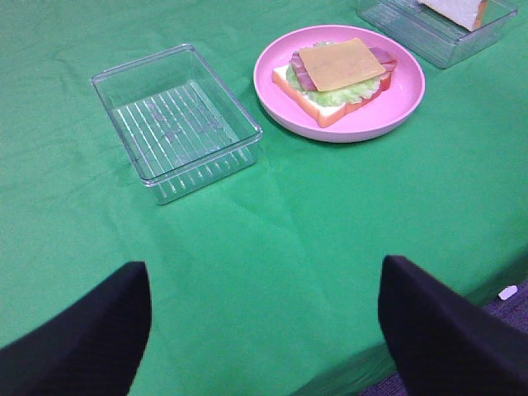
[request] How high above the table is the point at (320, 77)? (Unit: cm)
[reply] 3.3
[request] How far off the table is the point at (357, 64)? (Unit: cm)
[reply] 3.4
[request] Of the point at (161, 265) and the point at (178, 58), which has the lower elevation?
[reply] point at (161, 265)
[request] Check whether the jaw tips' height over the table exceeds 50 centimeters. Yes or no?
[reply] No.
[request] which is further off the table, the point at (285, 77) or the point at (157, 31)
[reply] point at (285, 77)
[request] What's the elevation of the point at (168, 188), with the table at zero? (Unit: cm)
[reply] 2.2
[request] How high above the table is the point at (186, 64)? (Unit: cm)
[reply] 2.5
